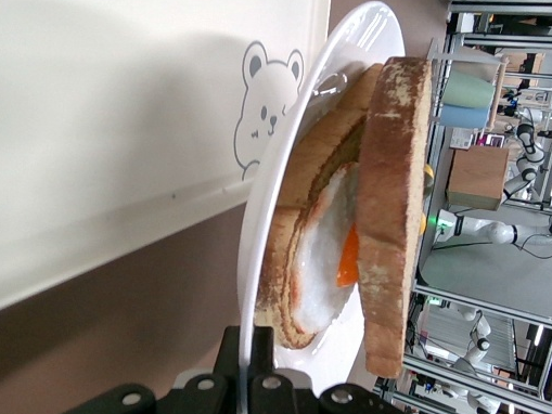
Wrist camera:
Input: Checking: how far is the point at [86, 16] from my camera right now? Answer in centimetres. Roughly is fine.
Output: 17 cm from the camera.
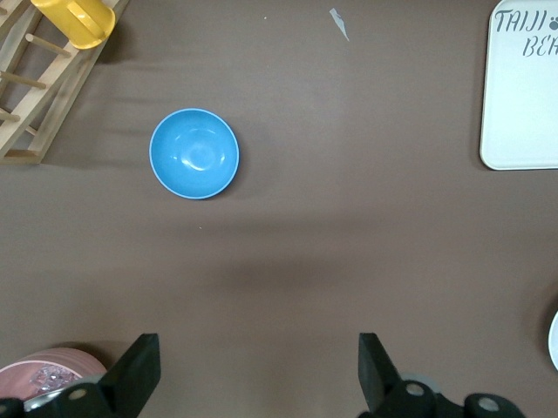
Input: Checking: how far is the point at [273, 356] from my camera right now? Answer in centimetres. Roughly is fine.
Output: 62 cm from the camera.
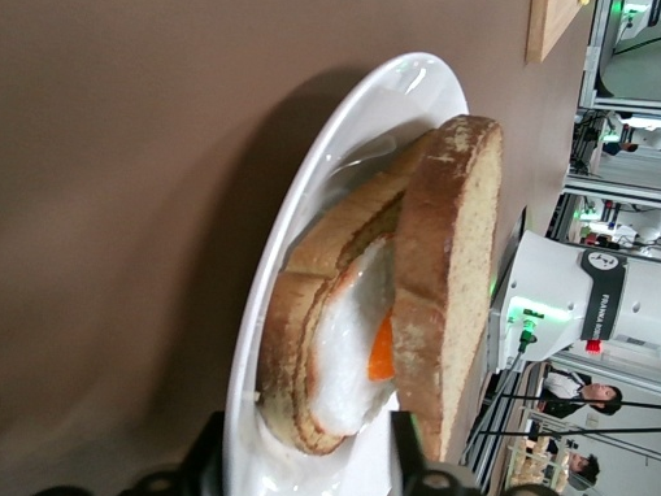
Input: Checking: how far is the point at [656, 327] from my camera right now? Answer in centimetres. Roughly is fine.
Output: 61 cm from the camera.
